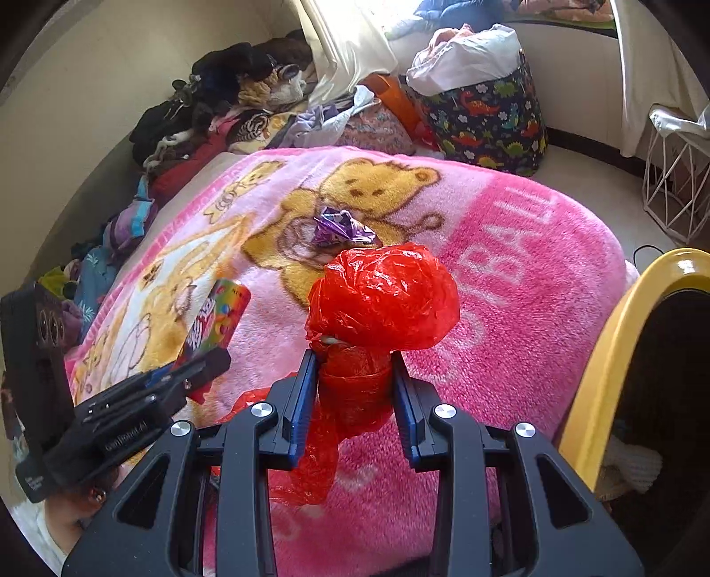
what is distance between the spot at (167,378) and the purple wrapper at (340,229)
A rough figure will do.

approx. 188 mm

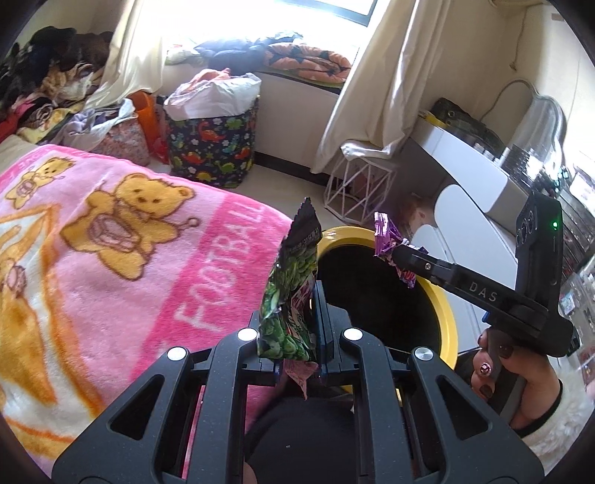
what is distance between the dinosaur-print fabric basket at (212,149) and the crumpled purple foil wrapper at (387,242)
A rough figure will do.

approx. 1079 mm

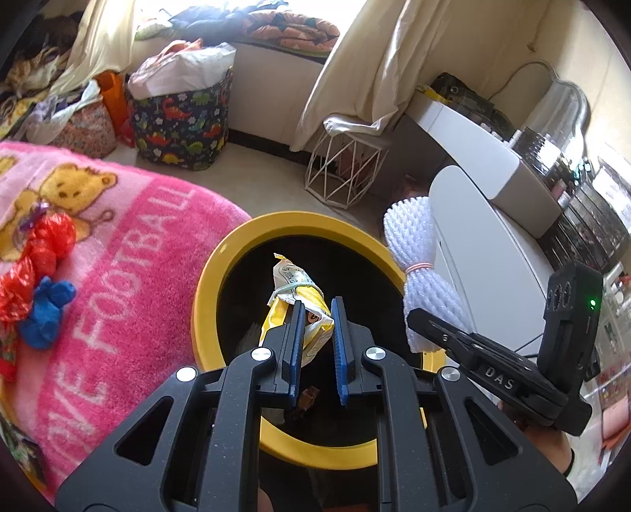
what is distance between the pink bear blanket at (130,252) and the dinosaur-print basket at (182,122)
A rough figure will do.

approx. 923 mm

